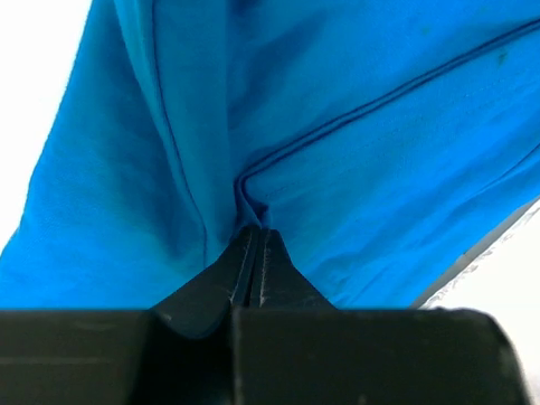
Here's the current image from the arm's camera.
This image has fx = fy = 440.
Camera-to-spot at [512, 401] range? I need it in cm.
3.1 cm
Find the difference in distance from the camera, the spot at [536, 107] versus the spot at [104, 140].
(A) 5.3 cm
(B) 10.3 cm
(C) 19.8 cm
(A) 5.3 cm
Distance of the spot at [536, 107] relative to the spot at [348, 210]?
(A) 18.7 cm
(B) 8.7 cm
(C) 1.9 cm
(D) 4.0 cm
(B) 8.7 cm
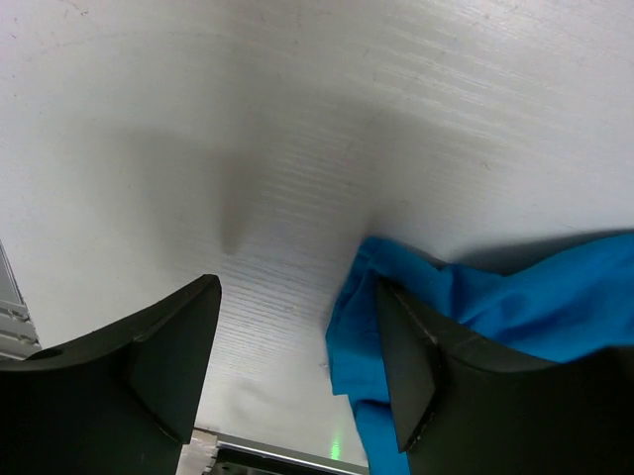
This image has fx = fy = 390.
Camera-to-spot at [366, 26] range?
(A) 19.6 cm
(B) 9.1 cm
(B) 9.1 cm
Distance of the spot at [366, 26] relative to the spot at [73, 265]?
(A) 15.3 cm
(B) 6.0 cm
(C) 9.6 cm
(A) 15.3 cm
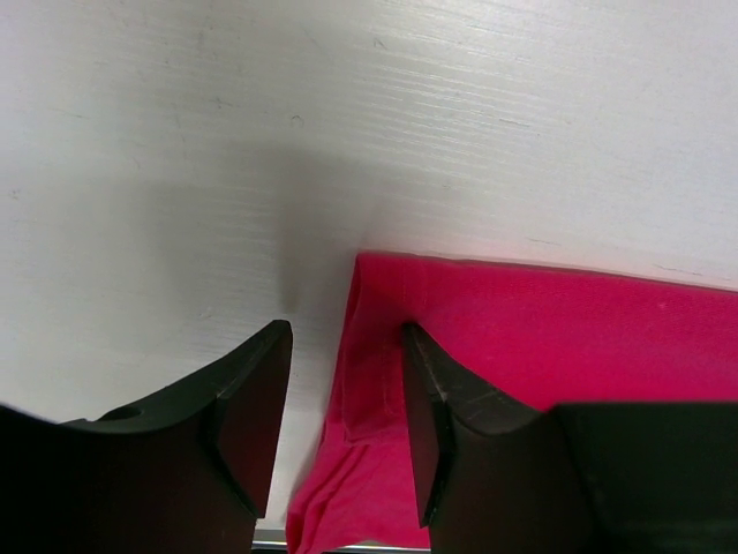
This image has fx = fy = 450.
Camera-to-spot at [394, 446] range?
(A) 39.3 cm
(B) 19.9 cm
(B) 19.9 cm
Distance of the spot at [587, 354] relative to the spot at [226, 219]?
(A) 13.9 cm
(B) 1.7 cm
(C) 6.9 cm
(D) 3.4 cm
(A) 13.9 cm
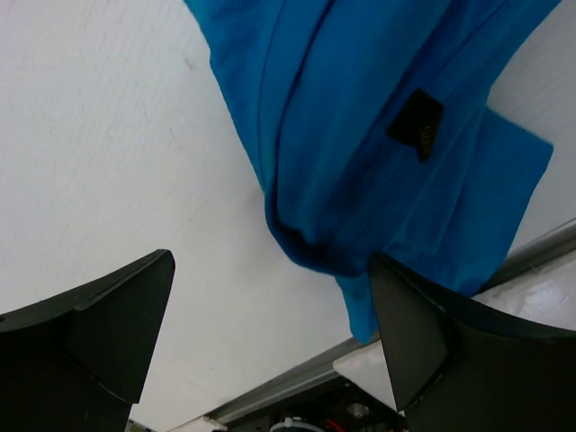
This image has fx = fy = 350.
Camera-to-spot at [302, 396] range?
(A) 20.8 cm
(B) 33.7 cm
(B) 33.7 cm
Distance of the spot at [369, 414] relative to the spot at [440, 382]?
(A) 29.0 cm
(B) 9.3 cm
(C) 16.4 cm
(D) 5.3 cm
(A) 29.0 cm
